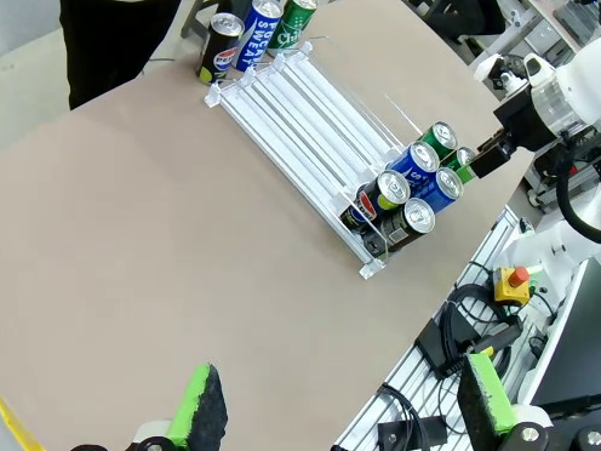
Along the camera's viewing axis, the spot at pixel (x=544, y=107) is 50 cm out.
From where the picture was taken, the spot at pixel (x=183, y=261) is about 56 cm away.
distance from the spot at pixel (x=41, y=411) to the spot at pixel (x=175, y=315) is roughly 21 cm
